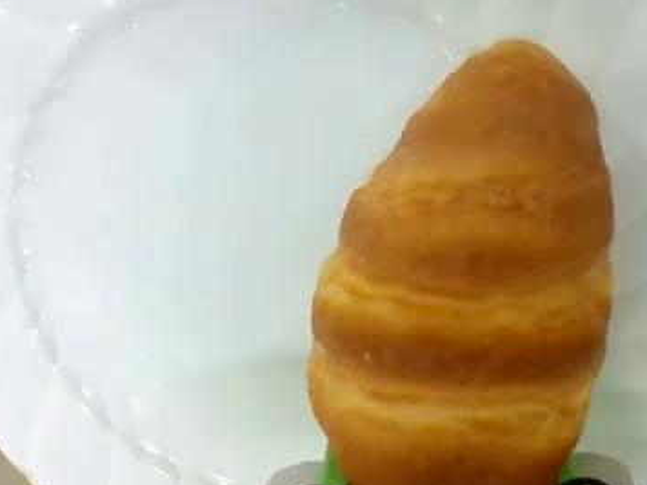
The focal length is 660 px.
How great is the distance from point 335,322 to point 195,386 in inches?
2.68

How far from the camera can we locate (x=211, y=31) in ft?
0.41

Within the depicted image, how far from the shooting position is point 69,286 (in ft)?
0.52

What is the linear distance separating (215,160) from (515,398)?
78 millimetres

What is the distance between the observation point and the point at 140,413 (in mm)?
171

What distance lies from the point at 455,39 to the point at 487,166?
2.8 cm

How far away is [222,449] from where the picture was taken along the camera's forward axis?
16.9 centimetres

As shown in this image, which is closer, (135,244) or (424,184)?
(424,184)

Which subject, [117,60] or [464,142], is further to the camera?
[117,60]

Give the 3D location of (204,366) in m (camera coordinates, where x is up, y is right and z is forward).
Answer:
(-0.030, -0.030, 0.159)

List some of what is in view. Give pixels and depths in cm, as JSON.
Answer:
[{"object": "plate", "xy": [109, 158], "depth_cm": 14.2}, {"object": "bread", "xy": [462, 326], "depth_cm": 9.9}]

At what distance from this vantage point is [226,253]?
0.14m

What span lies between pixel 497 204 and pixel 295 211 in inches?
1.93

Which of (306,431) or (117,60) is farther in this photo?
(306,431)

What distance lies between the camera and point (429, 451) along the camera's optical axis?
10.1cm

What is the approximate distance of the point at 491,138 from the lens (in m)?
0.10

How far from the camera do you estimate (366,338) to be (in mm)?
104

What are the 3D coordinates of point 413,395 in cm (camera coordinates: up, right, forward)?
(-2.4, 1.4, 10.1)
